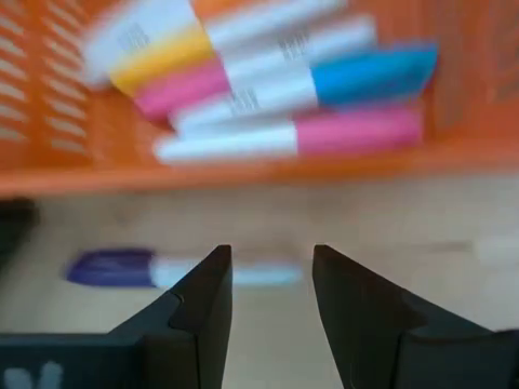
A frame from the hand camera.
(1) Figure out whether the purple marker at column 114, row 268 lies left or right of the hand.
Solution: The answer is left.
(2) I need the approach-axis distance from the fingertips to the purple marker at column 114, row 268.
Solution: Around 1.6 centimetres forward.
